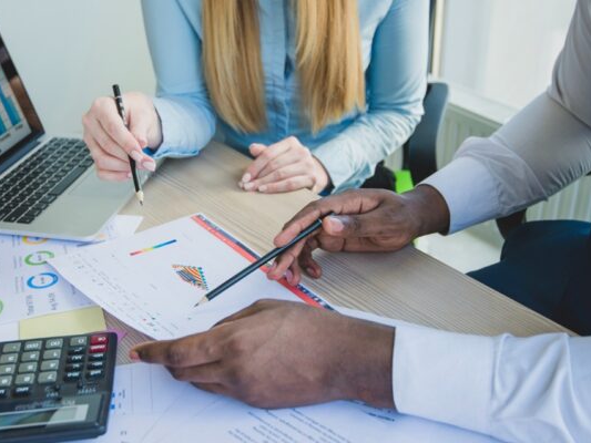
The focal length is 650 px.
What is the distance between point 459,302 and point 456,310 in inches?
0.6

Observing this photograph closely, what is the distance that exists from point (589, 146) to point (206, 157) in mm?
572

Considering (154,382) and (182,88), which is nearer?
(154,382)

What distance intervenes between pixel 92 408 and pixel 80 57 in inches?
49.0

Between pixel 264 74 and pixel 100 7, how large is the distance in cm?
68

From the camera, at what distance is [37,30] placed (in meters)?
1.47

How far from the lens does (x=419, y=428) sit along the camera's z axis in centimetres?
55

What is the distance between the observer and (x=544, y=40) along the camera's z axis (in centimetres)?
180

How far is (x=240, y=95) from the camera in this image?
112 centimetres

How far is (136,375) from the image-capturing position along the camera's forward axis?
23.3 inches

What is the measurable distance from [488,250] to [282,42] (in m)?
1.25

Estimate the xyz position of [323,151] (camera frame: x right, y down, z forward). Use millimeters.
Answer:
(45, -116, 1077)

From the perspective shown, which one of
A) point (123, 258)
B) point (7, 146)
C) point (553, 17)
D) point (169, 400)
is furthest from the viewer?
point (553, 17)

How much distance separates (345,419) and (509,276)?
48 centimetres

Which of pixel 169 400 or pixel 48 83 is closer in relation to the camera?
pixel 169 400

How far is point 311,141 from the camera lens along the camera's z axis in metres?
1.23

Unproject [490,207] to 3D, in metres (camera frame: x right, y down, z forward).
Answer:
(0.27, -0.02, 0.92)

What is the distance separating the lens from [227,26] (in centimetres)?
104

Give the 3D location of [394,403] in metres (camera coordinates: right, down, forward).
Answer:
(0.08, 0.15, 0.55)

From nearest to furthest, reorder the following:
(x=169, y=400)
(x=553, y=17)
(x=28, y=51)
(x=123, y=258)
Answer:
(x=169, y=400), (x=123, y=258), (x=28, y=51), (x=553, y=17)

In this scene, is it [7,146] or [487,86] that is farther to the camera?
[487,86]

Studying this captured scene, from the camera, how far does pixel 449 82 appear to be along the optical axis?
2.11 meters

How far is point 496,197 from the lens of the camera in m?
0.92
